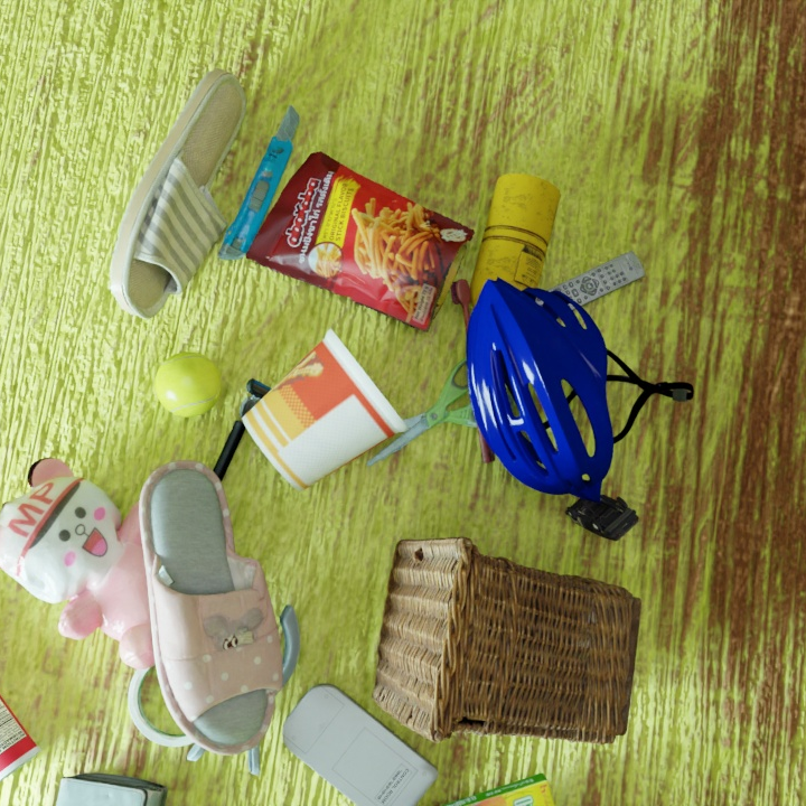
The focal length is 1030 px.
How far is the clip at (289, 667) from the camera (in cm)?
98.4
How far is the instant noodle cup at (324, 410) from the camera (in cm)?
100.7
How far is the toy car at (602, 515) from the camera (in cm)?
102.7
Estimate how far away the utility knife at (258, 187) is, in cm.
108.8
